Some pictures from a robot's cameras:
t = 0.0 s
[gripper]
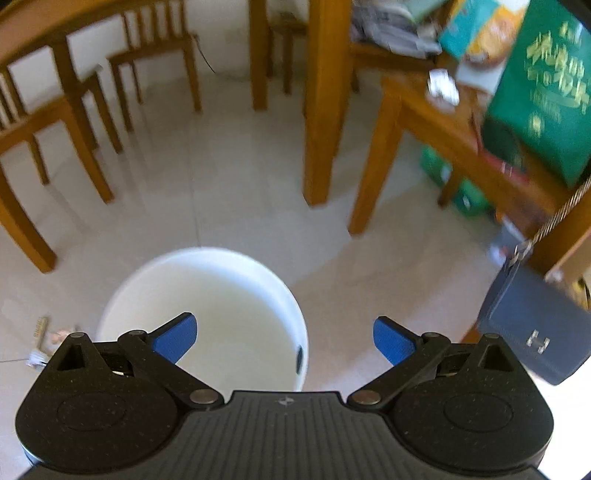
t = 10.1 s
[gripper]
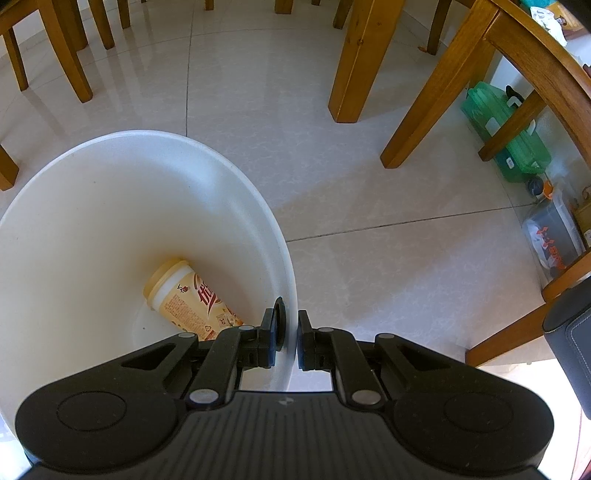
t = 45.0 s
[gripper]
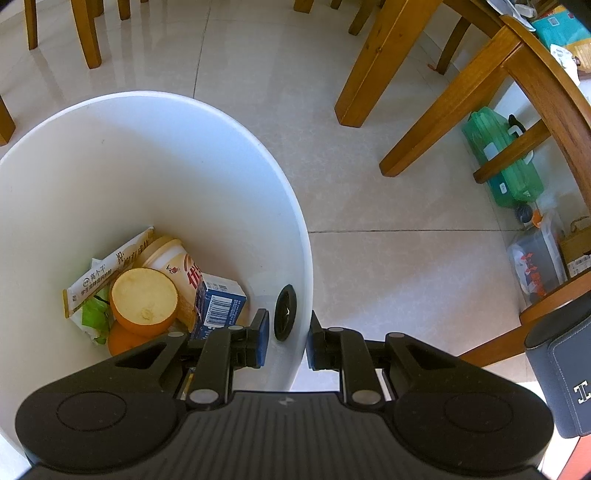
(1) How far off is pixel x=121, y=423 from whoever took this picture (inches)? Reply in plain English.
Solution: The range from the camera to pixel x=121, y=423 is 1.7 inches.
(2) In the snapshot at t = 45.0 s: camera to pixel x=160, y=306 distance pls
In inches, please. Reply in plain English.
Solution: The distance between the lens and pixel x=160, y=306 is 9.9 inches.
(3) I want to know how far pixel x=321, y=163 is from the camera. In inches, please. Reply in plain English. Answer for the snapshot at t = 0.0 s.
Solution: From the lens, pixel x=321, y=163 is about 25.5 inches away.
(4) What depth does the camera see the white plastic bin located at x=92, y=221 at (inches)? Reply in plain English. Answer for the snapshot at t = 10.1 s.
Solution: In camera coordinates, the white plastic bin located at x=92, y=221 has a depth of 6.3 inches.
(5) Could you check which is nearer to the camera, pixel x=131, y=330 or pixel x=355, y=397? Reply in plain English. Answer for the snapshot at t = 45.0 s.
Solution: Of the two, pixel x=131, y=330 and pixel x=355, y=397, the one nearest the camera is pixel x=355, y=397.
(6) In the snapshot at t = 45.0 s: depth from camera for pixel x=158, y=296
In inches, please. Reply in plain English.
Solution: The estimated depth of pixel x=158, y=296 from the camera is 10.0 inches.
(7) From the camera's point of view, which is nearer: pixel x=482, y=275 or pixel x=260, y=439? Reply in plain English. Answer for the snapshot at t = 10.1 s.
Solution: Between pixel x=482, y=275 and pixel x=260, y=439, the lens is nearest to pixel x=260, y=439.
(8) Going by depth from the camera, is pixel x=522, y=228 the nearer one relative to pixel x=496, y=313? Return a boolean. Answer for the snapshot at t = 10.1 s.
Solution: false
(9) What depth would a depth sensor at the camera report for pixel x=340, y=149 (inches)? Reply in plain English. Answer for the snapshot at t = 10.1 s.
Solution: Along the camera's viewing axis, pixel x=340, y=149 is 20.8 inches out.
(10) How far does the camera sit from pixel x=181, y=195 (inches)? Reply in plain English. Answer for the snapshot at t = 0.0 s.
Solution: Measured from the camera, pixel x=181, y=195 is 28.0 inches away.
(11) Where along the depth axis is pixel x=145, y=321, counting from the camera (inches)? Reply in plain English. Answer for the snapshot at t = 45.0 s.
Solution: The z-distance from the camera to pixel x=145, y=321 is 9.3 inches.
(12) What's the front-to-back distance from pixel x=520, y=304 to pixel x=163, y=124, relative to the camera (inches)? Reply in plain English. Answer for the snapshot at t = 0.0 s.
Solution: From the camera, pixel x=163, y=124 is more distant than pixel x=520, y=304 by 28.4 inches.
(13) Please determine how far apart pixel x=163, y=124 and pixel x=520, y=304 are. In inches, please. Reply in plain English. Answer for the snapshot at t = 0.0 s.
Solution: The real-world distance between pixel x=163, y=124 and pixel x=520, y=304 is approximately 50.5 inches.
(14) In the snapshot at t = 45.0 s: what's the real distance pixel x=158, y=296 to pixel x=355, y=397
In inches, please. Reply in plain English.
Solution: The estimated distance from pixel x=355, y=397 to pixel x=158, y=296 is 9.9 inches.
